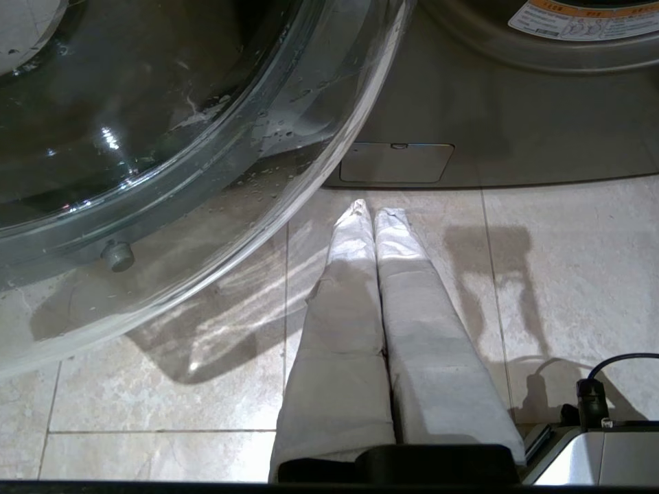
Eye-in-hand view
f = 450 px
1. Work out how far pixel column 483, row 84 is from the camera's viewpoint. I need it in centimeters.
52.7 cm
2. Could you estimate how far pixel column 58, row 393 is from the camera in centimeters?
64.8 cm
3. From the camera, how far is pixel column 615, row 106 in centimeters?
58.2 cm
4. Report the depth value at pixel column 260, row 264. I need it in centimeters.
72.6 cm
5. Find the depth of pixel column 537, row 408. I need it in centimeters.
64.9 cm
6. How far off is pixel column 274, row 406 from whoever took this picture in centimeters?
65.6 cm
7. what is distance between pixel column 537, row 408 and pixel column 58, row 393
I need it in centimeters.
70.4 cm
